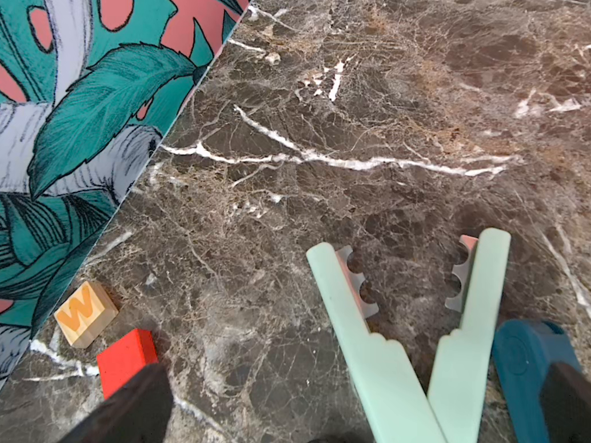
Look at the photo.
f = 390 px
Input: If I rotate the picture 270 degrees clockwise, is the gripper above or below the orange block at (x=86, y=312)? Answer in JSON.
Output: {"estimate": "above"}
Input: If a vertical line through the gripper splits the frame and I delete the piece holding the red block at (x=131, y=352), is it the left or right piece that gets deleted? Answer in JSON.
Output: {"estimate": "left"}
Input: If you read the photo like a line of English text, does the orange block at (x=86, y=312) come before or after the middle? Answer in JSON.
Output: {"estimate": "before"}
